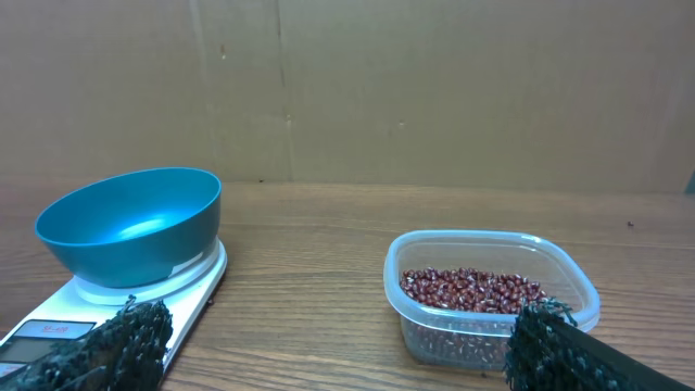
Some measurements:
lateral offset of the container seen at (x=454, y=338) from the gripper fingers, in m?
right by 0.079
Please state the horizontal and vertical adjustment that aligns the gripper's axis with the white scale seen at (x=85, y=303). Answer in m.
left by 0.250 and down by 0.164
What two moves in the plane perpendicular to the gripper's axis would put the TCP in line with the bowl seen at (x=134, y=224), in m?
left by 0.255 and down by 0.137
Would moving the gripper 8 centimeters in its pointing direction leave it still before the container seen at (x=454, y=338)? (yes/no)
Yes.
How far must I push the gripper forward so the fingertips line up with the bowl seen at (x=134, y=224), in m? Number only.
0.294
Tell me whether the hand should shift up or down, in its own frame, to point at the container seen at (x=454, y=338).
down
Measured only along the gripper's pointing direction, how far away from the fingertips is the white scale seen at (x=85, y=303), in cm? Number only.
18.8
